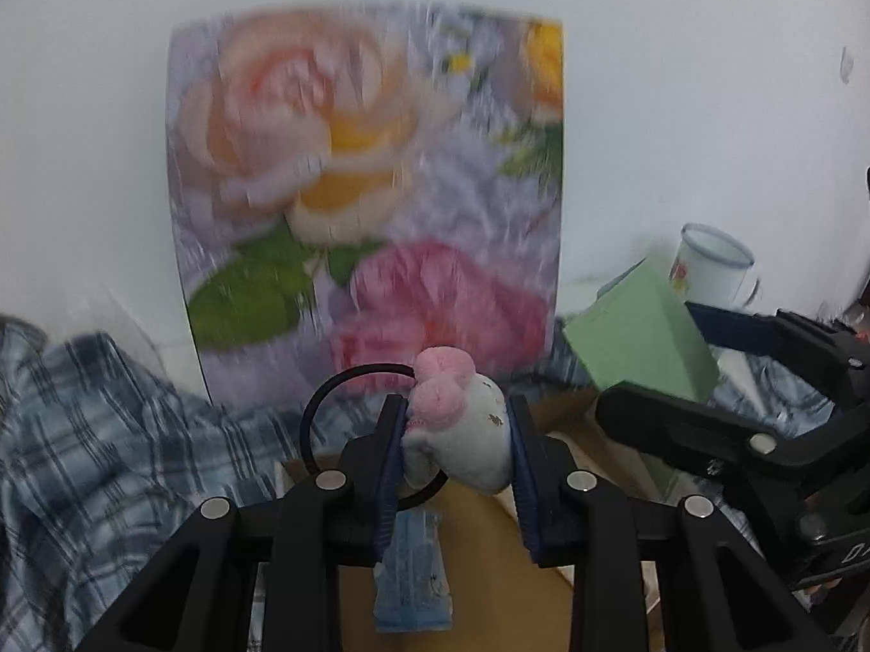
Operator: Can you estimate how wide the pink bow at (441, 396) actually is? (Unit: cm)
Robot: about 1.3cm
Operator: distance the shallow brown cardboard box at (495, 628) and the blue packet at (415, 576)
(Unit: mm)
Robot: about 62mm
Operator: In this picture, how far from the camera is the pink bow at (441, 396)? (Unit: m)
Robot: about 0.097m
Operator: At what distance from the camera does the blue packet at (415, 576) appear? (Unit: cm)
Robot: about 16.4cm
